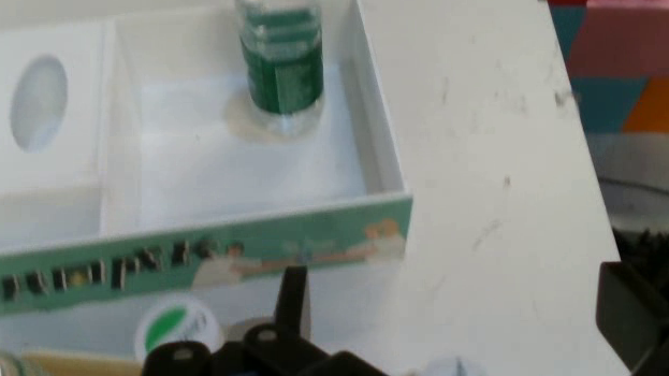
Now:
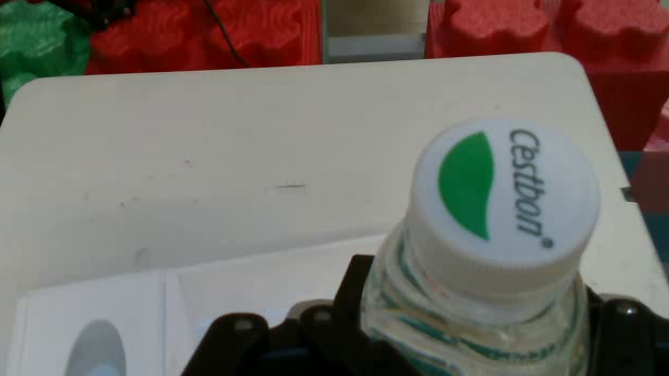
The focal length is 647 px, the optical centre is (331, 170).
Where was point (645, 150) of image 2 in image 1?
[588, 4]
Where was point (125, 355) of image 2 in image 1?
[68, 80]
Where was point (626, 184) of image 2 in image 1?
out of view
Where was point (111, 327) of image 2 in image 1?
[56, 60]
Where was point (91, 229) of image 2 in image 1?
[47, 13]
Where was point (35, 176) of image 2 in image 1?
out of view
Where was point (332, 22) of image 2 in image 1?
out of view
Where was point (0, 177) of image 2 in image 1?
out of view
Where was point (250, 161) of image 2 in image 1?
out of view
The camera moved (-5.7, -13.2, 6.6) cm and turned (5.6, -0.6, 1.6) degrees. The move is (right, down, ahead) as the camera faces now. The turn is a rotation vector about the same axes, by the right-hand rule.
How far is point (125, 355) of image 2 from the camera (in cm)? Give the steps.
Same point in image 1: (68, 80)
Lens distortion: small
With the camera's turn undone = (68, 80) rotated by (-5.6, 0.6, -1.6) degrees = (76, 151)
Shift in y = 151 - 355 = -204 px
Pixels from centre = 151 - 170 = -19 px
Depth = (focal length · move down - pixels from centre · move ahead) / shift = (647 · (-13.2) - (-19) · 6.6) / (-204) = (-8540.4 - (-125.4)) / (-204) = -8415 / (-204) = 41.2 cm
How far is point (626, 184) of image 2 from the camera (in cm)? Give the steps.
Same point in image 1: out of view, so can't triangulate
Depth ≈ 58.1 cm
